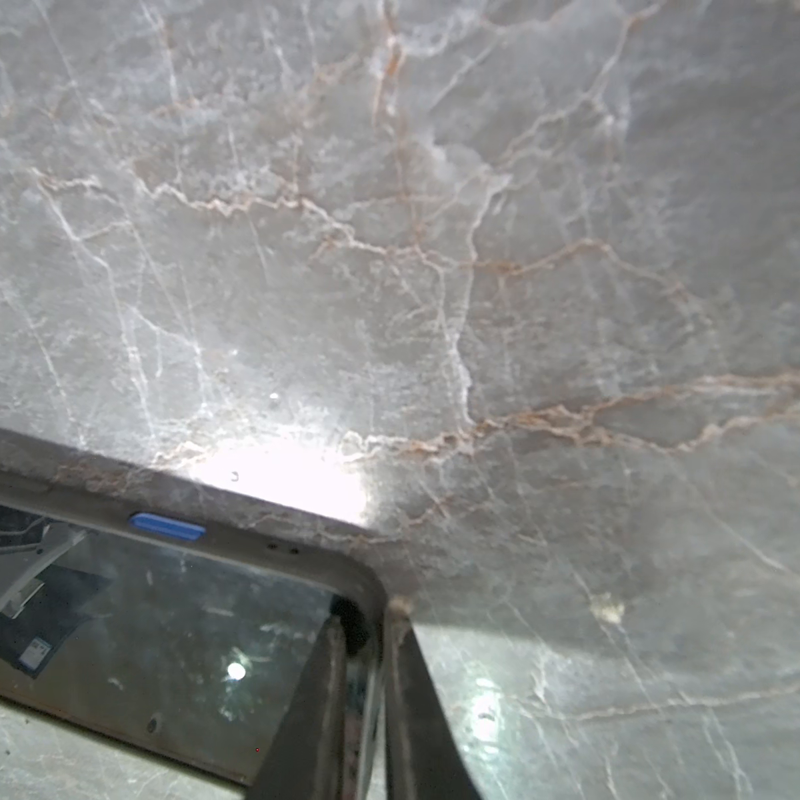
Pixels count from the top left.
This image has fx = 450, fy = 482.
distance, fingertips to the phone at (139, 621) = 2.4in
